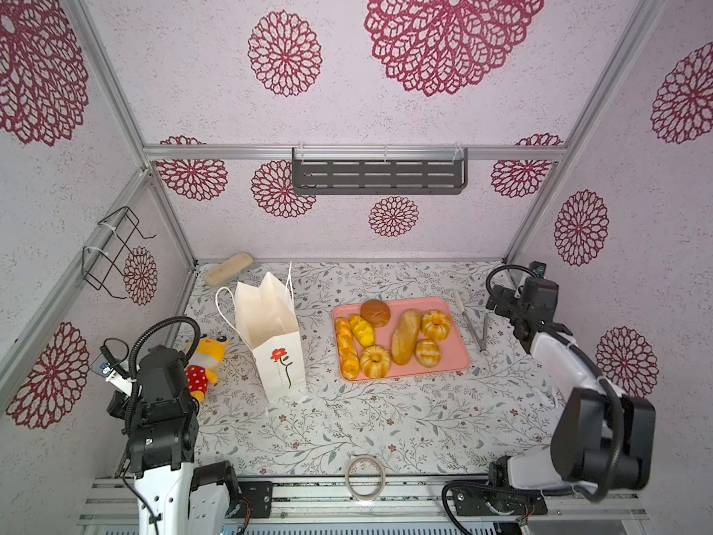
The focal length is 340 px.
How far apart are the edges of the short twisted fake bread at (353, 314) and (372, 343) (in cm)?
10.3
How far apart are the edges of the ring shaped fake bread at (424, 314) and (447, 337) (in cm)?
9.8
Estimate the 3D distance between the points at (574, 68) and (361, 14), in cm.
52.8
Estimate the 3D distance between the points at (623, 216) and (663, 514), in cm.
65.2
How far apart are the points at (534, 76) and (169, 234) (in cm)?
114.3
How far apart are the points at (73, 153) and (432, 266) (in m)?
1.068
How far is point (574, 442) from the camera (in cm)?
44.9
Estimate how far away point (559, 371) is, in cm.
54.6
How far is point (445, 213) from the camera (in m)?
1.141
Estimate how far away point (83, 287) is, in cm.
70.7
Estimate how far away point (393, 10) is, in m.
0.720
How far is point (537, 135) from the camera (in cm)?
93.4
